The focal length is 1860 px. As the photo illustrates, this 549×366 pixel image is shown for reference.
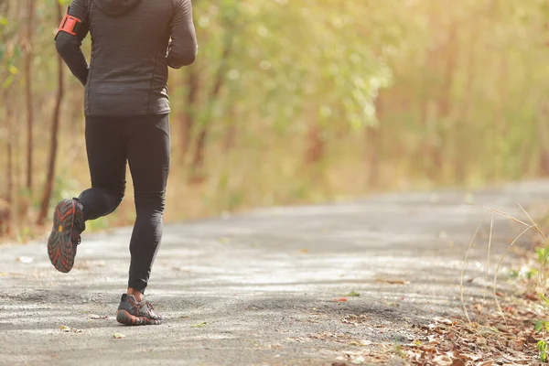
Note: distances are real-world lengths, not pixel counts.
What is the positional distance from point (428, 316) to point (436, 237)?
469 inches

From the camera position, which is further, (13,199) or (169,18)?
(13,199)

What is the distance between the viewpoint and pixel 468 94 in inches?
3054

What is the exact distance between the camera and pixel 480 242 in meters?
23.2

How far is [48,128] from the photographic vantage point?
27156 mm

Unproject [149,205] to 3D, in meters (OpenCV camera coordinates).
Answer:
(-0.73, 0.13, 10.91)

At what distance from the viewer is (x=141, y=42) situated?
34.7 feet

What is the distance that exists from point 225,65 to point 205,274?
62.2 feet

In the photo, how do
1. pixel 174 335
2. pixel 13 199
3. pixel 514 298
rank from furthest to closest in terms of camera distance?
1. pixel 13 199
2. pixel 514 298
3. pixel 174 335

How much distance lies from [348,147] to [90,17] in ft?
172

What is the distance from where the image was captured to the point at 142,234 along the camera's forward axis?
35.6ft

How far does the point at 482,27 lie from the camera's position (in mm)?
72000

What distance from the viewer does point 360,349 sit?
32.7ft

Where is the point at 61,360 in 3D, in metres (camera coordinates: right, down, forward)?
(-1.03, 0.86, 9.02)

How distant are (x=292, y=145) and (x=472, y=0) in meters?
8.07

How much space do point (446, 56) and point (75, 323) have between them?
61754 millimetres

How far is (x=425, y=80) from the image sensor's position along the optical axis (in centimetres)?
6850

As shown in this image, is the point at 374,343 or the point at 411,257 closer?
the point at 374,343

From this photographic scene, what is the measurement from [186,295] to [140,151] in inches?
106

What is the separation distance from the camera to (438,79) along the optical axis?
6875cm

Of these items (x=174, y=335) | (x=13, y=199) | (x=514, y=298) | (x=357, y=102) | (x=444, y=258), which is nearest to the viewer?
(x=174, y=335)

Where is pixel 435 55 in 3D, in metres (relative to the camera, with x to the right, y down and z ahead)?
(6.31, -4.99, 72.81)

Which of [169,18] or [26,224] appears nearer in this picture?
[169,18]
